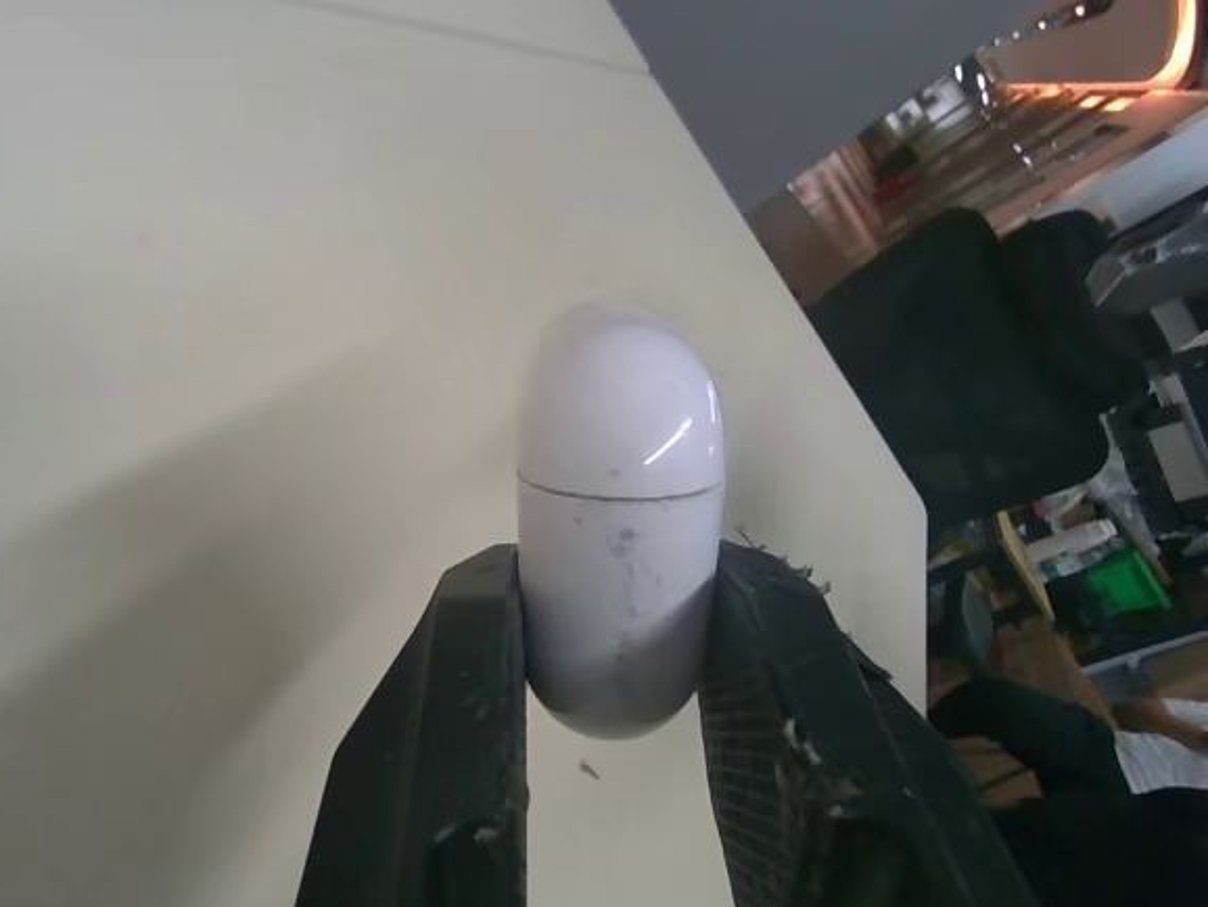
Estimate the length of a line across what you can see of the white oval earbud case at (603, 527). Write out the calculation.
True span ≈ 2.0 cm
Opposite edges: (519, 527), (722, 527)
Span in the image = 722 - 519 = 203 px
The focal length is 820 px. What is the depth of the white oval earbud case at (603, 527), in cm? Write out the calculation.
Depth = focal length * true span / span in the image = 820 * 2.0 / 203 = 8.1 cm
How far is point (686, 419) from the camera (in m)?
0.076
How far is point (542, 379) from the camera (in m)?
0.079
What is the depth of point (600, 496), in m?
0.074
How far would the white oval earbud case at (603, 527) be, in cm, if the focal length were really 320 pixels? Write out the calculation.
Depth = focal length * true span / span in the image = 320 * 2.0 / 203 = 3.2 cm
